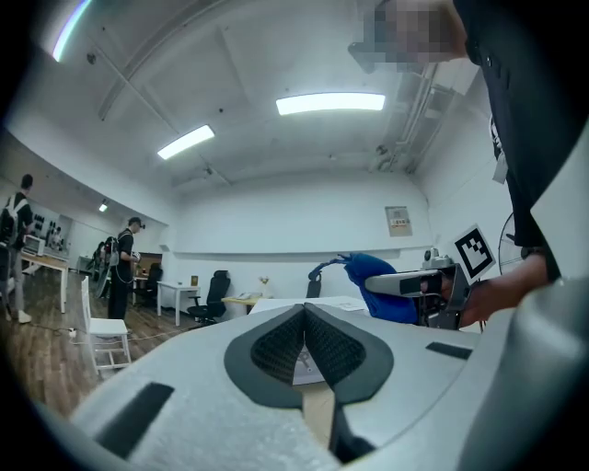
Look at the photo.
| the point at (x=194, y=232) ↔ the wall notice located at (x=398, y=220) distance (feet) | 13.3 |
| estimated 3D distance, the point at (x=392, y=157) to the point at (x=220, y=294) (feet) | 12.8 |
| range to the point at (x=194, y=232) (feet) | 8.9 |
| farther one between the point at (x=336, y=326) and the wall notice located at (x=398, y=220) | wall notice located at (x=398, y=220) |
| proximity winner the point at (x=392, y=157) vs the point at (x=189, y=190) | point at (x=392, y=157) |
